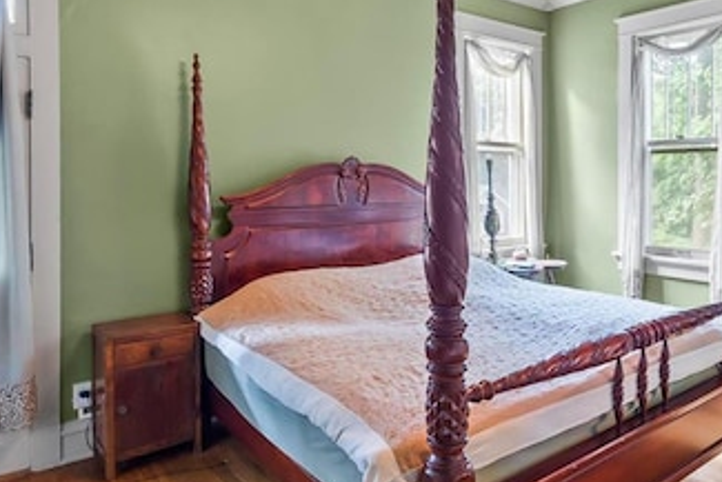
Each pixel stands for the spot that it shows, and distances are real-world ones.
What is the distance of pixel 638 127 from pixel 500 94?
114 cm

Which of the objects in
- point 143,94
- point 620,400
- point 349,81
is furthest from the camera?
point 349,81

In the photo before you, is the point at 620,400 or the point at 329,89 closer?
the point at 620,400

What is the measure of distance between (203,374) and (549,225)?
3.07 m

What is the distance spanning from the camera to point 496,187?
15.4 feet

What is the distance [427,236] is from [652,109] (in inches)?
134

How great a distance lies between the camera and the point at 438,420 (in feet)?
5.03

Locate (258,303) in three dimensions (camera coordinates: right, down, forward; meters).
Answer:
(-0.47, 0.29, 3.07)

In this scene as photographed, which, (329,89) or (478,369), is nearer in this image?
(478,369)

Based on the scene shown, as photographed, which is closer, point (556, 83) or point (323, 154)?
point (323, 154)

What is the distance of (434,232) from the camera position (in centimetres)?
149

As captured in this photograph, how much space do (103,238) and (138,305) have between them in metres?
0.38

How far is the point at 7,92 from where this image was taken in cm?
284

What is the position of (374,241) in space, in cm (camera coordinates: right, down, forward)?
(12, -1, 382)

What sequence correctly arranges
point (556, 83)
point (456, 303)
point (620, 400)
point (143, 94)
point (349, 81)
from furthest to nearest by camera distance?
point (556, 83)
point (349, 81)
point (143, 94)
point (620, 400)
point (456, 303)

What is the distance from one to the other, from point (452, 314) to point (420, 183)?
2.55 metres

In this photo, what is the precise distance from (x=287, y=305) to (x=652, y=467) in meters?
1.79

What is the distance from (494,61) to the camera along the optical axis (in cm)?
451

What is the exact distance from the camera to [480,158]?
15.0 ft

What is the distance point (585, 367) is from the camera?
183cm

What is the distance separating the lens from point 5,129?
9.38 feet

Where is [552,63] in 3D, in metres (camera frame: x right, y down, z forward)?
(1.66, -1.53, 4.77)

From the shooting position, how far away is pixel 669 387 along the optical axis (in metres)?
2.24
